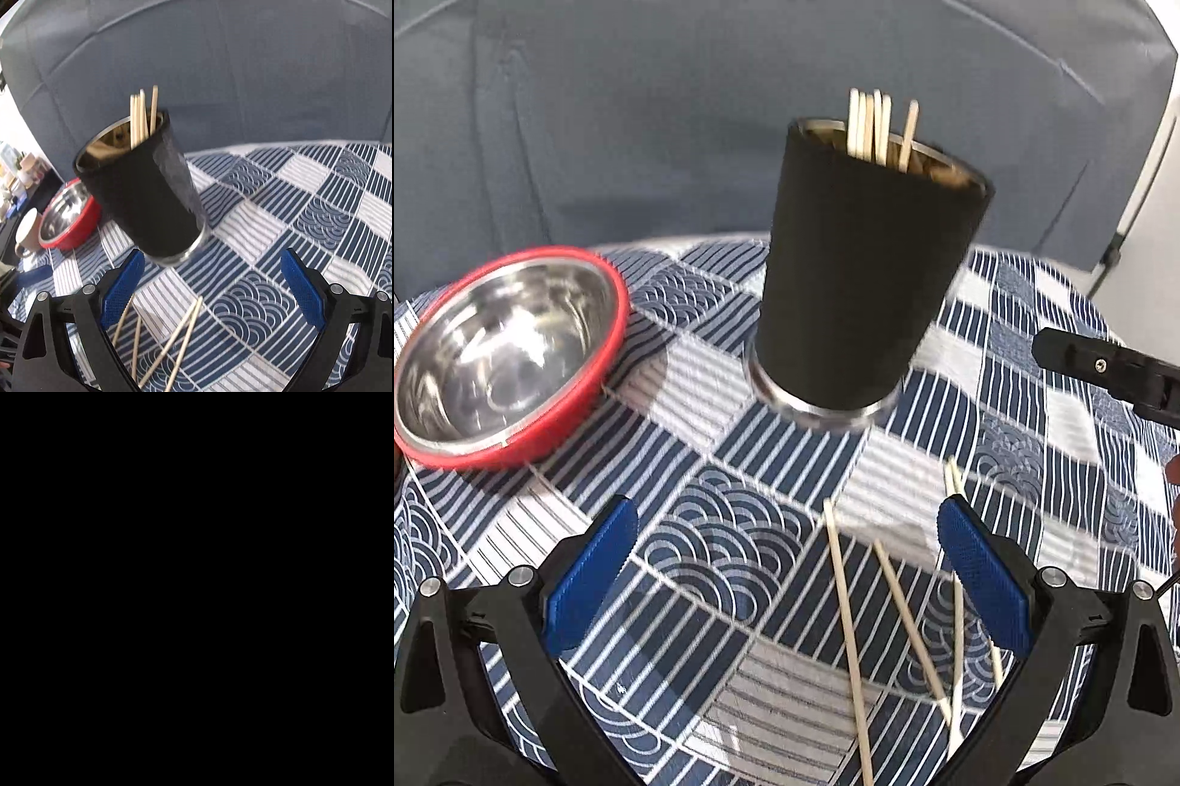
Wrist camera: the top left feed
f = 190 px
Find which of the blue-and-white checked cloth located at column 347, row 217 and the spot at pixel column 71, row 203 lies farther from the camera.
the spot at pixel column 71, row 203
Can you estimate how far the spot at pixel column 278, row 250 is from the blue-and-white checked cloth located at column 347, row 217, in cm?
about 11.9 centimeters
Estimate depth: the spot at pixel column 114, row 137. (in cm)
about 20.1 centimeters
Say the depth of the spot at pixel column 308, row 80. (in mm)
about 228 millimeters
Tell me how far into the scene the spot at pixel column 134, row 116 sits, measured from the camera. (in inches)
about 7.5 inches
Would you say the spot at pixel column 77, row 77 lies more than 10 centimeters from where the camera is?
yes
